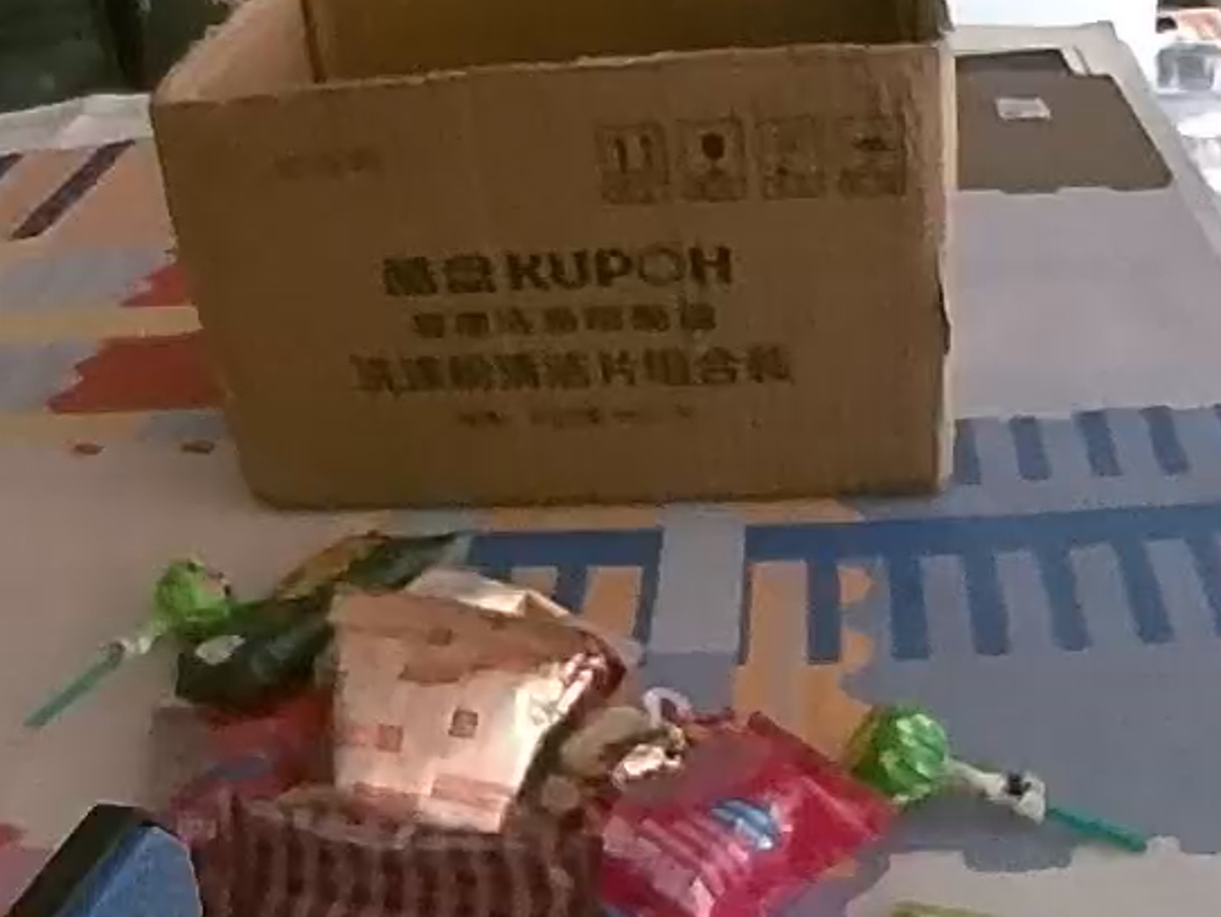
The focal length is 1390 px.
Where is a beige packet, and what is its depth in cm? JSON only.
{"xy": [442, 713], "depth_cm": 30.9}
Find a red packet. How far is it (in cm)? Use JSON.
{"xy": [735, 843], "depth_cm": 28.7}
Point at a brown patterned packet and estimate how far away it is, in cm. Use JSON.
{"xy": [408, 904], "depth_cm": 28.4}
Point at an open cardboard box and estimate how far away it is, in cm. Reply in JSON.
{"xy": [577, 224], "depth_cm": 37.9}
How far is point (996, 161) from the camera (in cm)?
64.9
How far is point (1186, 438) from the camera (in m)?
0.448
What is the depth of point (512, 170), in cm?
36.9
